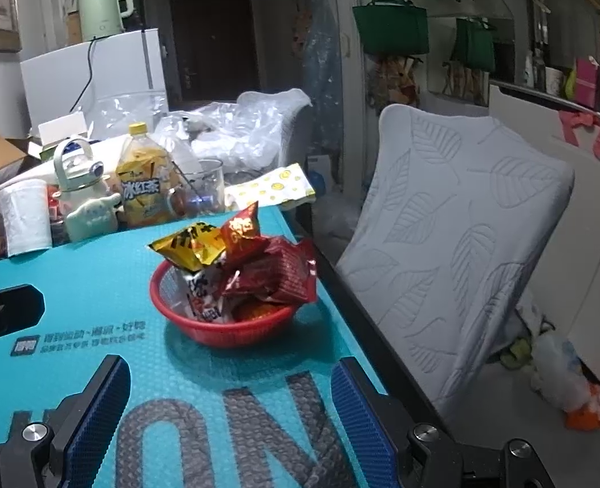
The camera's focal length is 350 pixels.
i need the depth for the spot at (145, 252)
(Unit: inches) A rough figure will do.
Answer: 20 in.
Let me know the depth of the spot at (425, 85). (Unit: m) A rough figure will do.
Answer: 2.11 m.
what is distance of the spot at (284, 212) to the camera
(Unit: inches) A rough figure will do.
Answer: 26 in.
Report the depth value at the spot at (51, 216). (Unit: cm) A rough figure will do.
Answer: 54 cm.
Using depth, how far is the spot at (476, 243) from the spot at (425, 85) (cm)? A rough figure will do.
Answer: 199 cm.
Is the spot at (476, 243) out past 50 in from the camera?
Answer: Nope.
